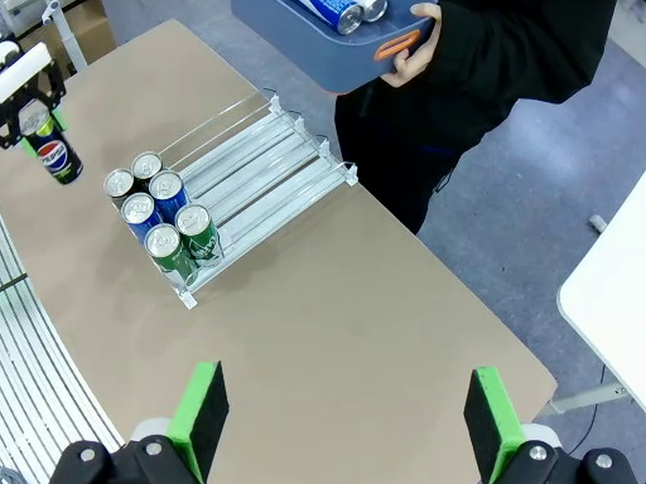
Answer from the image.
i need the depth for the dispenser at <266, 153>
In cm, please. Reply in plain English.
The camera is separated from the dispenser at <266, 153> by 84.3 cm.
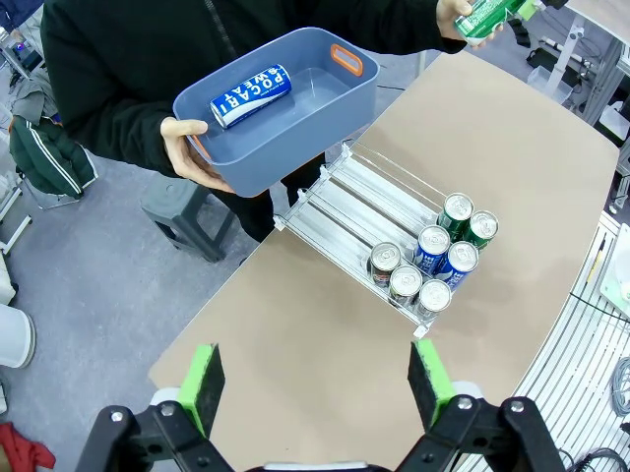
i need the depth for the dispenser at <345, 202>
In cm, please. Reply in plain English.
The camera is separated from the dispenser at <345, 202> by 74.8 cm.
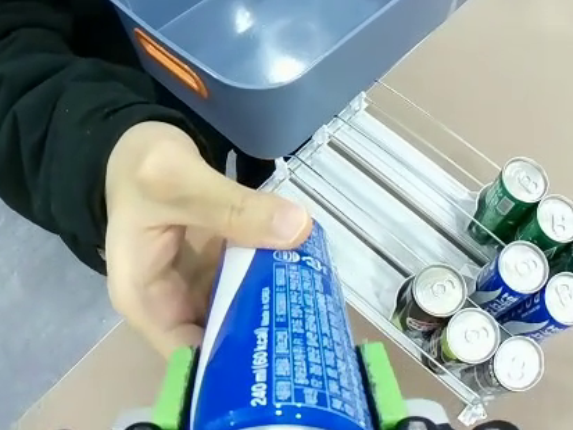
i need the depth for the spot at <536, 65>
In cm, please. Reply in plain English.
The camera is separated from the spot at <536, 65> by 69.7 cm.
